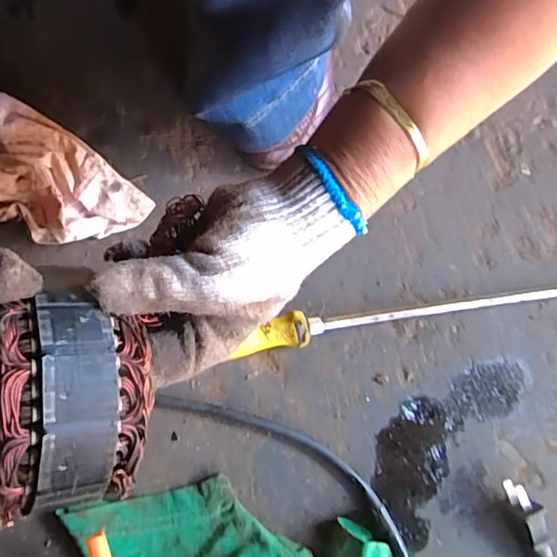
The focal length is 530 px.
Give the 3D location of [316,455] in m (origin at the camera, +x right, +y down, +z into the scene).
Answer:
(0.024, 0.128, 0.410)

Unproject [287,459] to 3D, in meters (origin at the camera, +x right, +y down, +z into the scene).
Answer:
(0.003, 0.131, 0.408)

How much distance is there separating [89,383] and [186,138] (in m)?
0.29

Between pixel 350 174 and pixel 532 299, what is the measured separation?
264 millimetres

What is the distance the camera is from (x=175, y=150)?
1.468 feet

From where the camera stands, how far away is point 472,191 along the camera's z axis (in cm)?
48.3

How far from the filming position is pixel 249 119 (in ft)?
1.27

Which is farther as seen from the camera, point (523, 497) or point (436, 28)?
point (523, 497)

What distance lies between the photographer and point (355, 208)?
0.27 m

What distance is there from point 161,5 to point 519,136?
0.35 metres

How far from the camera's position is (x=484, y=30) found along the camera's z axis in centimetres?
23.7

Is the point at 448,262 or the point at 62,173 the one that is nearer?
the point at 62,173

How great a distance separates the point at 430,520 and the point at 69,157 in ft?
1.25

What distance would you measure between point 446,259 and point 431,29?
24.3cm

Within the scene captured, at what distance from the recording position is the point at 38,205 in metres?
0.40

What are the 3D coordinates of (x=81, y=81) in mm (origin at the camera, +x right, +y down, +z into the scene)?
(-181, -181, 446)

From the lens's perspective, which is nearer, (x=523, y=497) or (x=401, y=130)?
(x=401, y=130)

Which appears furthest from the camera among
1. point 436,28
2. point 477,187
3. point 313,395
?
point 477,187

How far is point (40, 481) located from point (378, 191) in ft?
0.66

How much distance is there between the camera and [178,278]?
0.815ft

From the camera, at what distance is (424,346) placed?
1.454 feet

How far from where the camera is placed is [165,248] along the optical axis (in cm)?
28.7

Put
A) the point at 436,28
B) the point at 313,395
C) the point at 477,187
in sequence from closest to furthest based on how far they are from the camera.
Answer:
the point at 436,28 < the point at 313,395 < the point at 477,187
